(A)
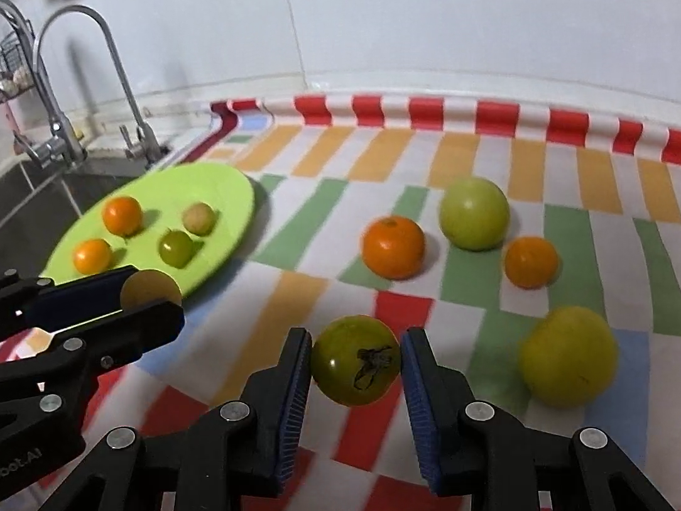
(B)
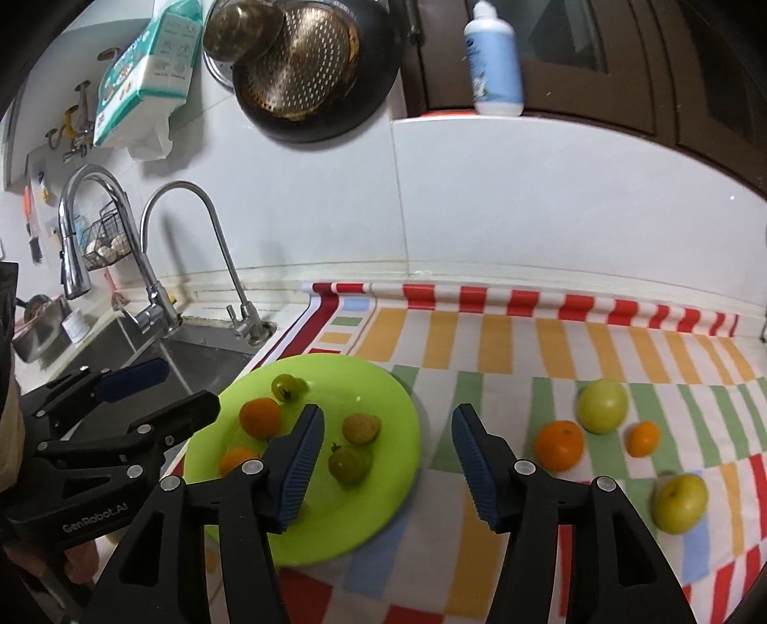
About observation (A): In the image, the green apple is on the right.
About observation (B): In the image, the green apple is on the right.
